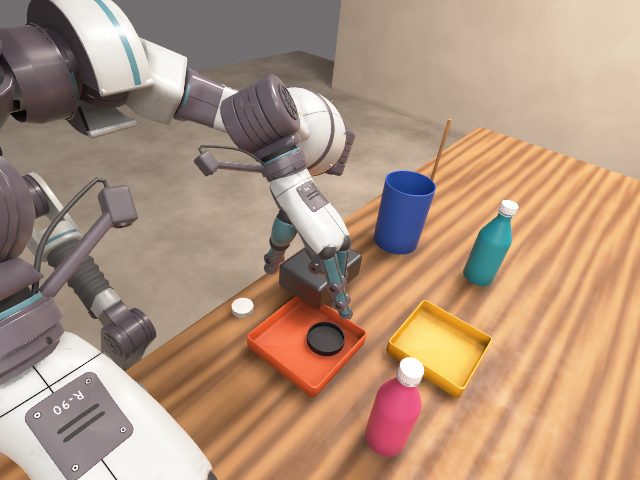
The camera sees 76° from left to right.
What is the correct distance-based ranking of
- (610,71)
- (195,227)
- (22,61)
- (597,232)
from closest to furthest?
(22,61), (597,232), (195,227), (610,71)

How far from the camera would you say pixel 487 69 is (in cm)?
319.9

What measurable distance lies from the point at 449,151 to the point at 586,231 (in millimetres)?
508

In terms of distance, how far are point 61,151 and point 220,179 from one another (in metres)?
1.068

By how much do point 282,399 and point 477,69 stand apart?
3.320 metres

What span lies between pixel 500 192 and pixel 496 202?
69 millimetres

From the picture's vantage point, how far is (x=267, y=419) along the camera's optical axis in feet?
1.992

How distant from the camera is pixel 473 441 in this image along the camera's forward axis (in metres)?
0.612

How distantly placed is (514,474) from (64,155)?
9.600 ft

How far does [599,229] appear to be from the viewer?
3.679 ft

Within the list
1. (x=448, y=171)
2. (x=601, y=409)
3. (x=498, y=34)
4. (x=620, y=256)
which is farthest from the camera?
(x=498, y=34)

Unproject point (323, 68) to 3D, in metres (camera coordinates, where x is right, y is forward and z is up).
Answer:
(0.040, 4.761, 1.984)

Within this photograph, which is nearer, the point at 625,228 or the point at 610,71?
the point at 625,228

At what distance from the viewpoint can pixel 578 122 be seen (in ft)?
9.771

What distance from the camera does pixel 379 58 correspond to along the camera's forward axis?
12.179 feet

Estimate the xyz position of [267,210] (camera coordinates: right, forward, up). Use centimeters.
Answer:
(-30.1, 236.2, 16.9)

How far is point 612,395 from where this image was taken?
0.700 m

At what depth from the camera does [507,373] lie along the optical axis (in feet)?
2.345

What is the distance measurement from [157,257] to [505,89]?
2.814m

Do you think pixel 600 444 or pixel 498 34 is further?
pixel 498 34

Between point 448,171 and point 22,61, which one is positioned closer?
point 22,61

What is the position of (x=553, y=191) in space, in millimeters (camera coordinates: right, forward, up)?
(721, 1272, 150)

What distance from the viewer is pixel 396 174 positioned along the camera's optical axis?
36.65 inches
